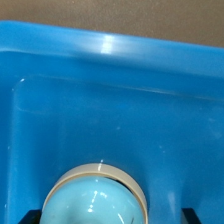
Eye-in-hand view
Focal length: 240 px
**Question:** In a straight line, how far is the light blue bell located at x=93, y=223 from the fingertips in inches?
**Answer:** 1.8 in.

